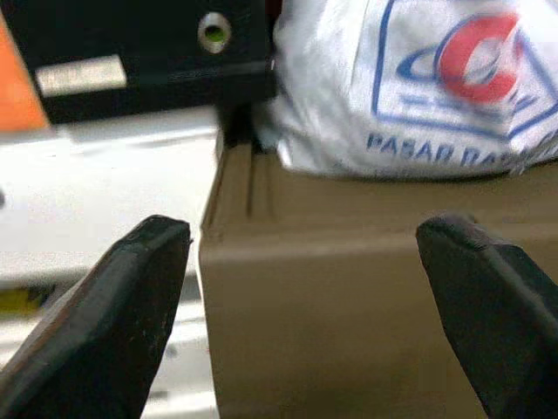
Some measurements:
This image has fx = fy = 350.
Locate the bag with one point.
column 418, row 86
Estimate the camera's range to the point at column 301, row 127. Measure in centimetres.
33.8
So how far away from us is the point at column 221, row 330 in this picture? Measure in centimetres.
23.8
